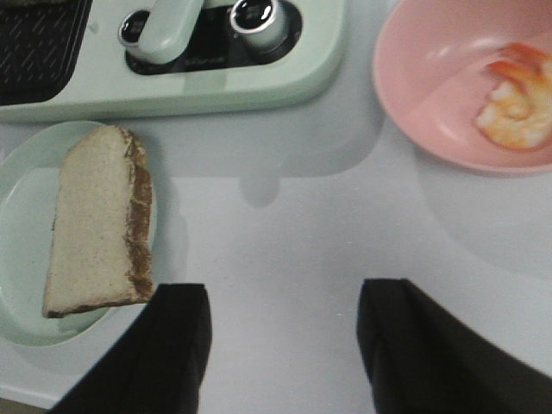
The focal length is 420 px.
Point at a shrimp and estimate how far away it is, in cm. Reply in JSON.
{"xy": [514, 120], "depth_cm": 26.0}
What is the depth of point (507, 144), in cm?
26.0
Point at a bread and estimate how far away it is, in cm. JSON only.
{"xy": [100, 258], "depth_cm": 29.4}
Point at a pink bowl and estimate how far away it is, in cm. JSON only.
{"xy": [435, 45], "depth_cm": 28.4}
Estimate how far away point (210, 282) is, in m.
0.308
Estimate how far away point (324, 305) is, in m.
0.278
